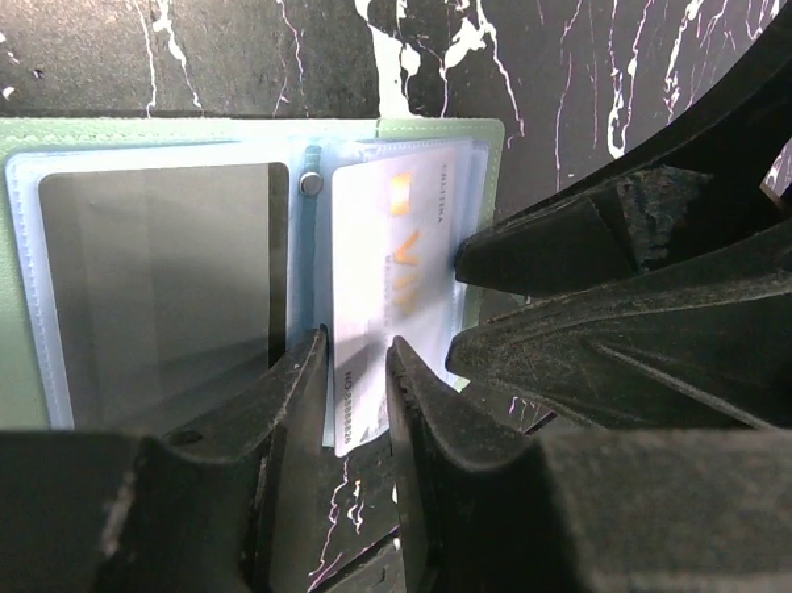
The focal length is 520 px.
I need the approach-axis distance from the fingertips to the white VIP credit card at pixel 392,204. Round it.
3 cm

aim check on the white VIP credit card at pixel 392,204, tolerance 1.2 cm
Write 1 for yes and 0 for no.
0

From fingertips to the dark grey card at pixel 167,258, what's the distance? Round it.
6 cm

